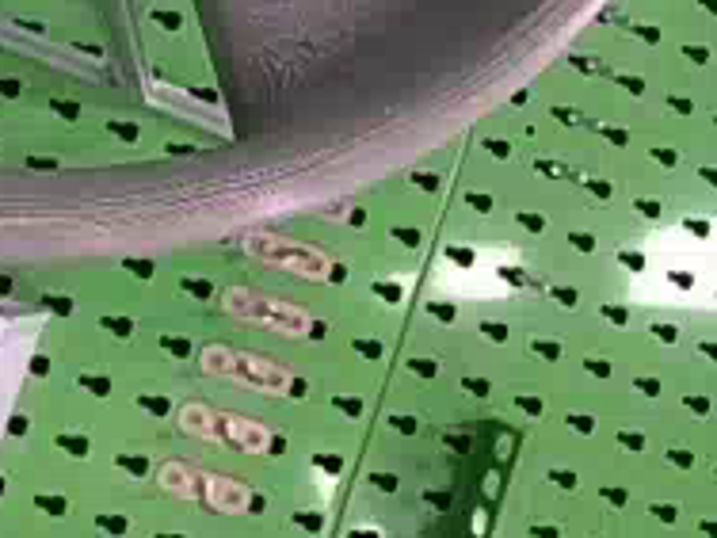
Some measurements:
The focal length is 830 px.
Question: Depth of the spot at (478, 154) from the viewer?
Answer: 71.6 centimetres

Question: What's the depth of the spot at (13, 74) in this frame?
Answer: 64.1 centimetres

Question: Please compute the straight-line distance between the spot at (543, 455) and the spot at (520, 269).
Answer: 16.2 centimetres

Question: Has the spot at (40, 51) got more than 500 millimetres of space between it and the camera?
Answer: yes

